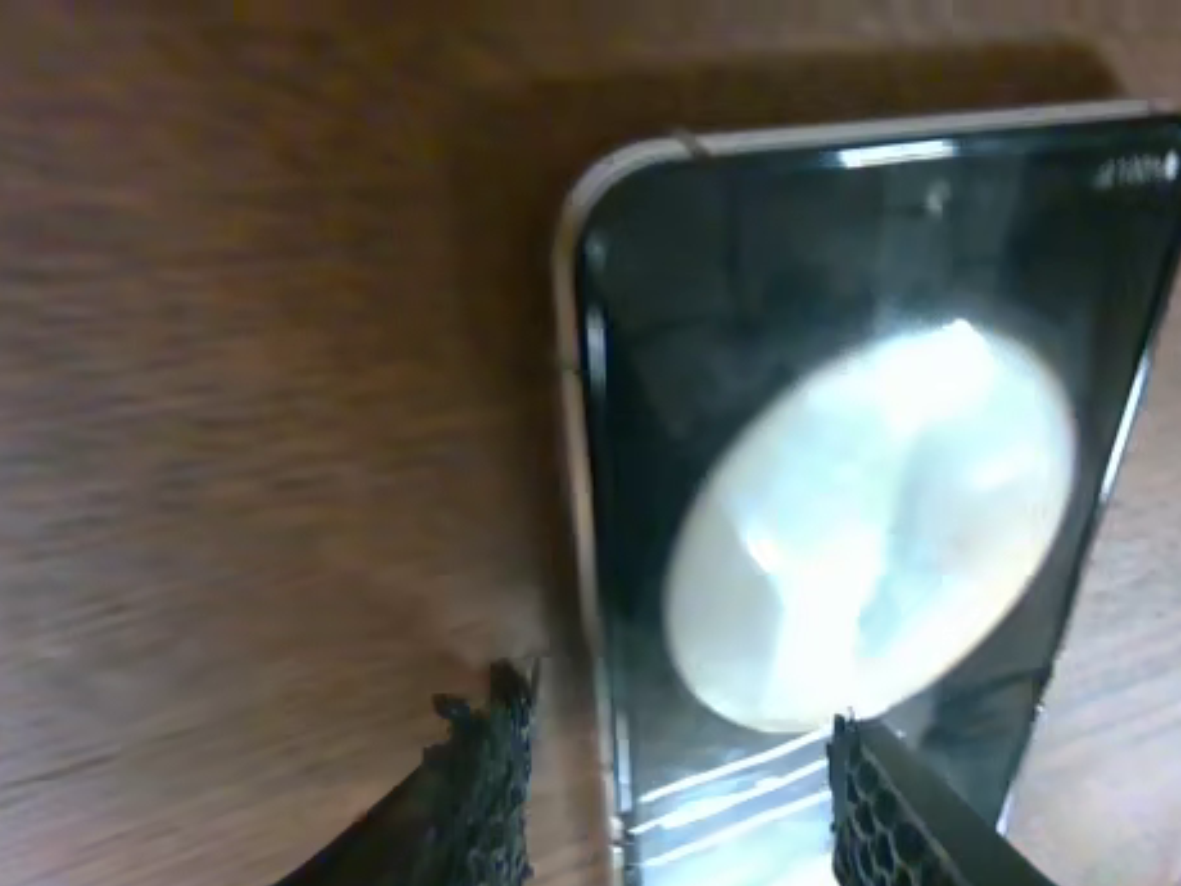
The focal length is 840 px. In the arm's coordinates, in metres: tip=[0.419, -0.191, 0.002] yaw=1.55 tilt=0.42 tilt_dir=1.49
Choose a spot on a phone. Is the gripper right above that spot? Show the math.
Phone: pixel (858, 296)
Where the gripper would land: (674, 733)
Error right in the picture ≈ 0.017 m
Error up in the picture ≈ 0.052 m
Picture right, in the arm's axes = (cos(yaw), sin(yaw)) = (cos(1.55), sin(1.55)) = (0.021, 1.000)
Picture up, in the arm's axes = (-sin(yaw), cos(yaw)) = (-1.000, 0.021)
Move = error right × picture right + error up × picture up = 0.017 × (0.021, 1.000) + 0.052 × (-1.000, 0.021) = (-0.052, 0.018) m
Target = tip + move = (0.419, -0.191) + (-0.052, 0.018) = (0.367, -0.173) m
Length of the move = √((-0.052)² + 0.018²) = 0.055 m
Lined up (within 0.02 m)? 0.055 ≥ 0.02, so no
